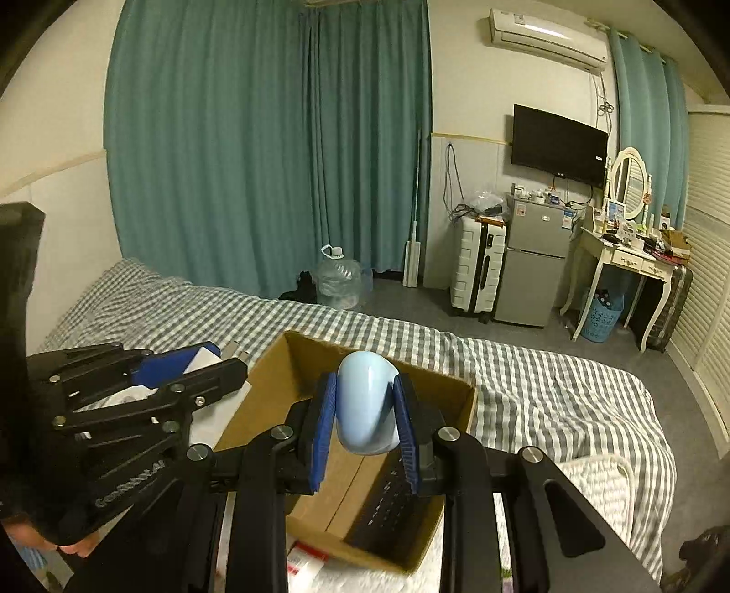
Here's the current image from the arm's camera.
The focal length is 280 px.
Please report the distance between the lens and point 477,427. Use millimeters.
315 mm
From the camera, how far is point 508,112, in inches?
54.3 in
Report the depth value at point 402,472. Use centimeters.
27.3 cm
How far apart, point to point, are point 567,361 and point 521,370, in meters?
0.105 m
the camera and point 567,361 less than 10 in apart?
no
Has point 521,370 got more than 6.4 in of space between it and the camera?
yes
